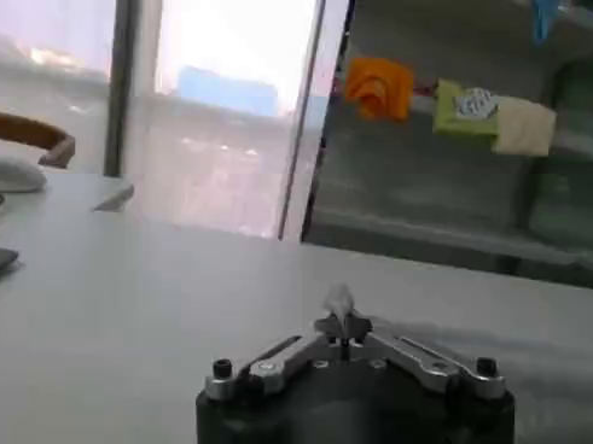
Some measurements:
range delta the point at (431, 169) minus the point at (547, 424)	1.23 meters
range delta the point at (569, 299) minus the point at (429, 309)	0.14 meters
measured depth of the point at (553, 220)	1.38 meters
the point at (82, 88) camera range	1.55 meters
viewer distance to the point at (296, 65)	1.54 meters
